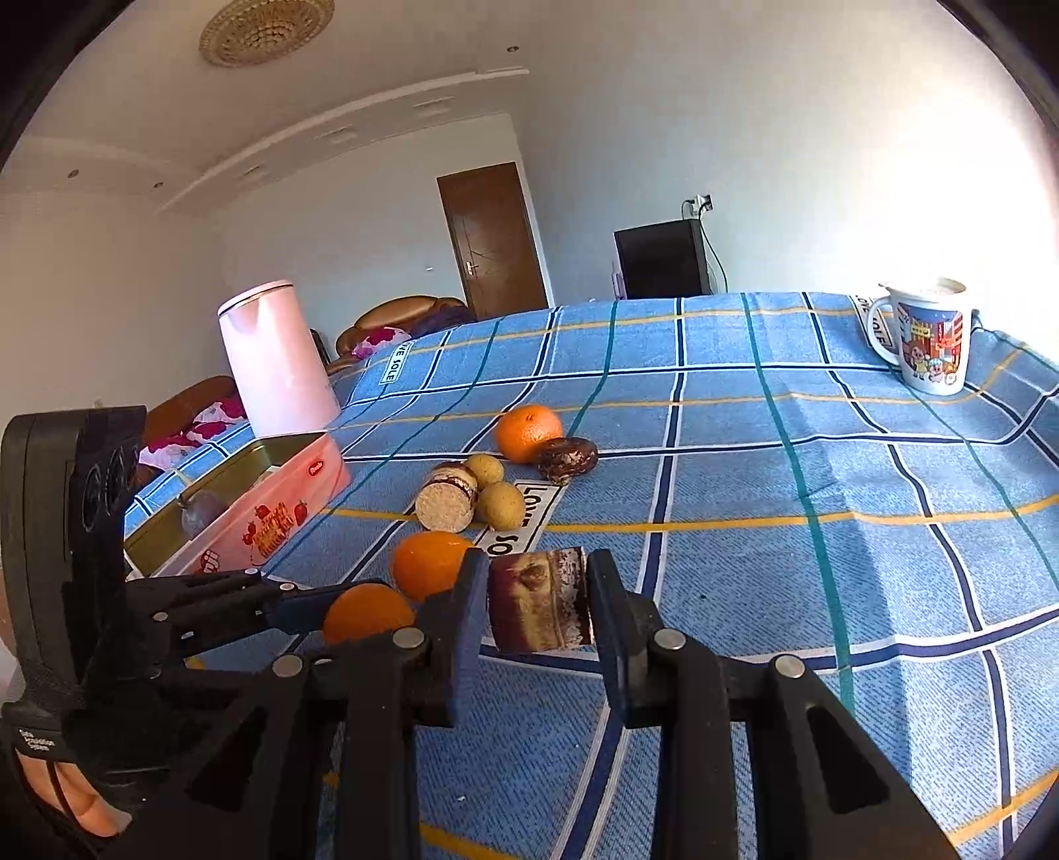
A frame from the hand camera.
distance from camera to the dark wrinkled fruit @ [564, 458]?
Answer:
approximately 237 mm
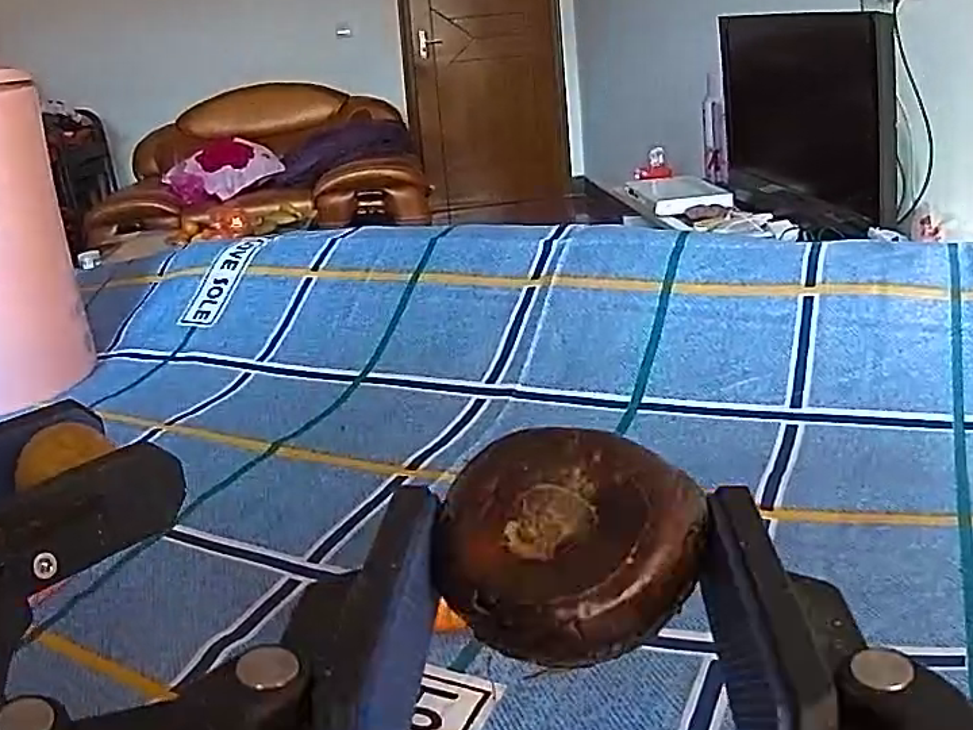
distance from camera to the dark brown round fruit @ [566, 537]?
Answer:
approximately 104 mm
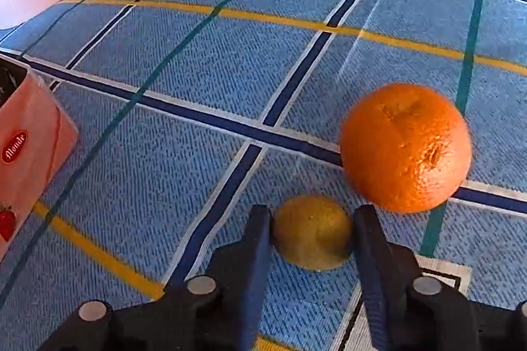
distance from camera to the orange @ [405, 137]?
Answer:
approximately 111 mm
